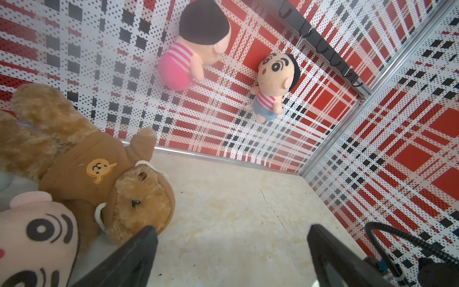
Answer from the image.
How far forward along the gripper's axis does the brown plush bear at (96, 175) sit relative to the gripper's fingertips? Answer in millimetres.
139 mm
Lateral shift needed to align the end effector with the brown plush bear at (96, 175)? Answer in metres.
left 0.210 m
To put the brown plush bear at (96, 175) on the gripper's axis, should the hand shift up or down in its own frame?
down
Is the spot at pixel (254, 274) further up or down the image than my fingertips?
down
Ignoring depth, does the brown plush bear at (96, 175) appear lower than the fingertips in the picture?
no
